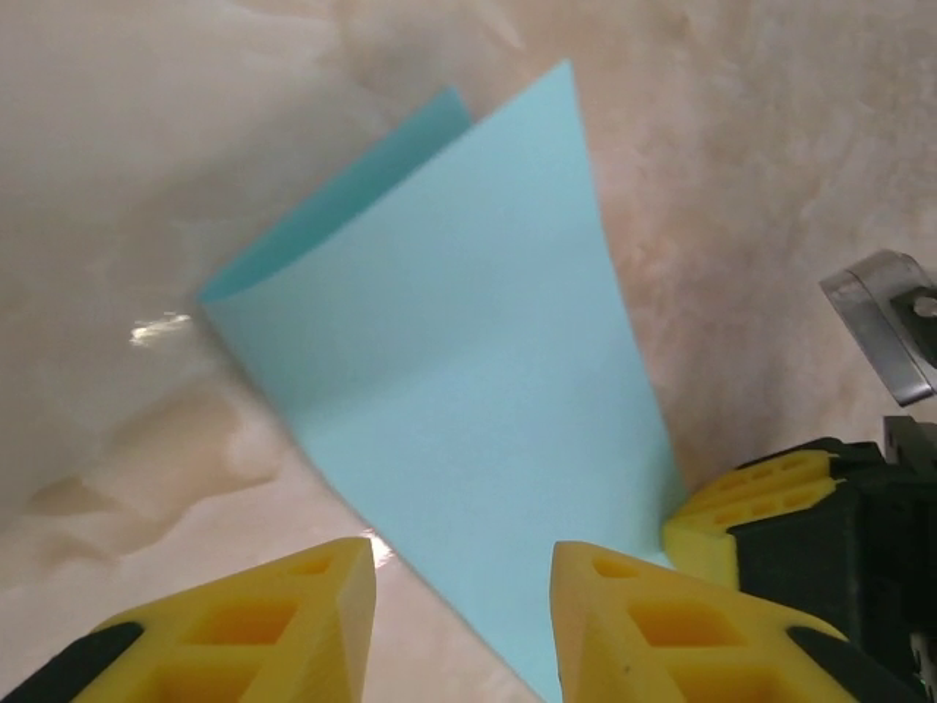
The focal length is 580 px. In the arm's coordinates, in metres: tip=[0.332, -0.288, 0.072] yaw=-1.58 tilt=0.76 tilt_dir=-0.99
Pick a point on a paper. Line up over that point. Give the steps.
Paper: at (437, 340)
Where the gripper would land: (317, 486)
Error right in the image ≈ 0.034 m
Error up in the image ≈ 0.034 m
Image right, in the arm's axes = (cos(yaw), sin(yaw)) = (cos(-1.58), sin(-1.58)) = (-0.009, -1.000)
Image up, in the arm's axes = (-sin(yaw), cos(yaw)) = (1.000, -0.009)
Move = error right · image right + error up · image up = 0.034 · (-0.009, -1.000) + 0.034 · (1.000, -0.009) = (0.034, -0.034) m
New position = tip + move = (0.332, -0.288) + (0.034, -0.034) = (0.366, -0.322) m
Length of the move = √(0.034² + (-0.034)²) = 0.048 m
Already lined up (within 0.02 m)? 0.048 ≥ 0.02, so no
